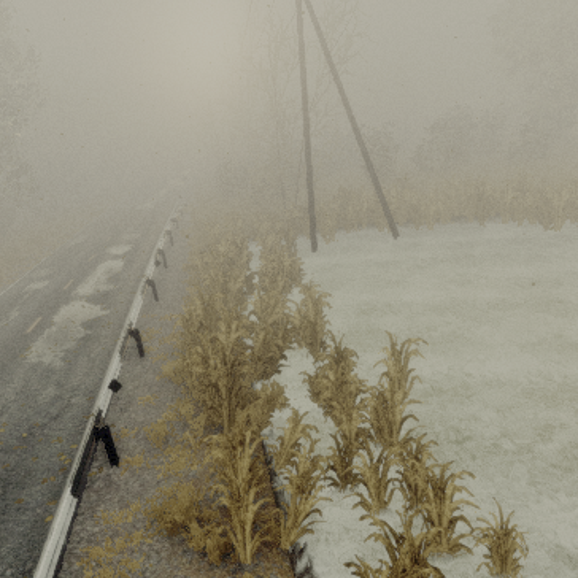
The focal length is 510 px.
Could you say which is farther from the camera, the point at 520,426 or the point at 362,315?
the point at 362,315

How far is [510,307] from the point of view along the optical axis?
1583cm

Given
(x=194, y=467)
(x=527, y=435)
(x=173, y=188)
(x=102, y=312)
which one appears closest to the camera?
(x=194, y=467)

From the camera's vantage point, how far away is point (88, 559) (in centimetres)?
738

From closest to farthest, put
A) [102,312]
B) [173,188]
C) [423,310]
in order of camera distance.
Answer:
[423,310], [102,312], [173,188]

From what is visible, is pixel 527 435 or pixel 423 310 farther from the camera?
pixel 423 310

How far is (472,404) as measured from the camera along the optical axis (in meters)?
11.5

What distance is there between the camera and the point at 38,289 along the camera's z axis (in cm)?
2221

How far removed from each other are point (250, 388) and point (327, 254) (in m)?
11.9

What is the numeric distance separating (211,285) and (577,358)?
1020 centimetres

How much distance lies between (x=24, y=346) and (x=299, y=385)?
9.21 metres

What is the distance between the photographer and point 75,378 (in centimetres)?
1303

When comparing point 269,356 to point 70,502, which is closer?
point 70,502

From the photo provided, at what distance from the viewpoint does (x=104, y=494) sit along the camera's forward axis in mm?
8810

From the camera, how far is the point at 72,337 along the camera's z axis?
1584 cm

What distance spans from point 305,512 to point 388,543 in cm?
141

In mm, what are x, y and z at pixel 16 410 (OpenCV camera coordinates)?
(-6692, 2982, 11626)

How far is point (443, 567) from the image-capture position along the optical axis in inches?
300

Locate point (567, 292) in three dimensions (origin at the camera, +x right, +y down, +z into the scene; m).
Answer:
(8.06, 0.14, 16.21)
